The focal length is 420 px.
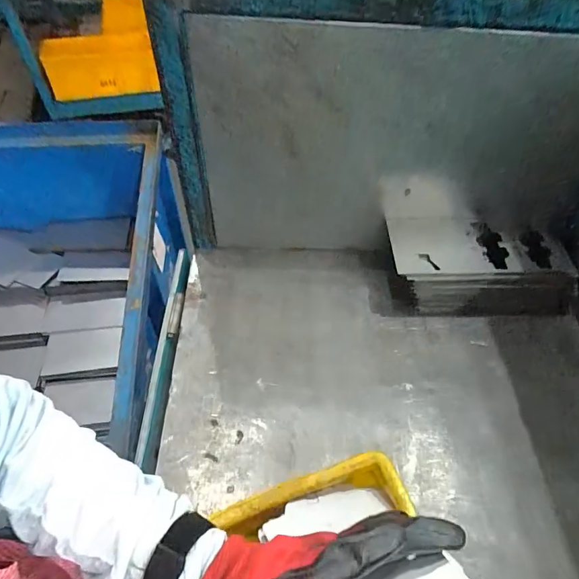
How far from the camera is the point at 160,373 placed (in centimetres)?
62.1

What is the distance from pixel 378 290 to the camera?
0.709m

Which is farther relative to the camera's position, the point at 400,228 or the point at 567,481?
the point at 400,228

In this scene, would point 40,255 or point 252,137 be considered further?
point 40,255

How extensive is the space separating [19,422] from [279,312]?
1.387 ft

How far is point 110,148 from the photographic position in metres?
1.191

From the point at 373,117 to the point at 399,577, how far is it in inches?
20.53

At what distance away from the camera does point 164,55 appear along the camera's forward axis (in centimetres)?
51.3

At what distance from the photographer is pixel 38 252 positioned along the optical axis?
1.237 metres

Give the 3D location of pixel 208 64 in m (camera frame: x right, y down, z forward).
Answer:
(-0.095, -0.266, 0.518)

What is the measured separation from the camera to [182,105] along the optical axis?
560 mm

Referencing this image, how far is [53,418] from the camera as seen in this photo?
0.322 m

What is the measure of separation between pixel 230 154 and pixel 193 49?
0.157m

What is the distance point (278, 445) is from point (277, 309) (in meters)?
0.221

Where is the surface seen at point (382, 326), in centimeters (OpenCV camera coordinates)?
(15.1, 6.0, 67.4)

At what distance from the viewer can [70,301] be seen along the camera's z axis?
117.7 cm

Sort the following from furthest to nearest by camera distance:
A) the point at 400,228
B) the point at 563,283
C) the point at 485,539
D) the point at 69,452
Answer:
the point at 400,228, the point at 563,283, the point at 485,539, the point at 69,452

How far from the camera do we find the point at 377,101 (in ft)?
1.810

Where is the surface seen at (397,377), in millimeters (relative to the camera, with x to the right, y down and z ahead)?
(161, 131, 615)

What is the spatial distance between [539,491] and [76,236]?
1285 millimetres

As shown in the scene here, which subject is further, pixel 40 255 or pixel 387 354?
pixel 40 255

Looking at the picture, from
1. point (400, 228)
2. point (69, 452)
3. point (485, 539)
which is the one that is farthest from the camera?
point (400, 228)

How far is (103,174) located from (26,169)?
0.221 m
